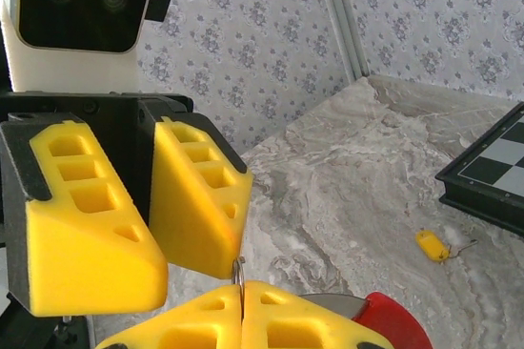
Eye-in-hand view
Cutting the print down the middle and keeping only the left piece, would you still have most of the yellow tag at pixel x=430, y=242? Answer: no
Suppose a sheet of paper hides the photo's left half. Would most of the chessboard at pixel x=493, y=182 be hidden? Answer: no
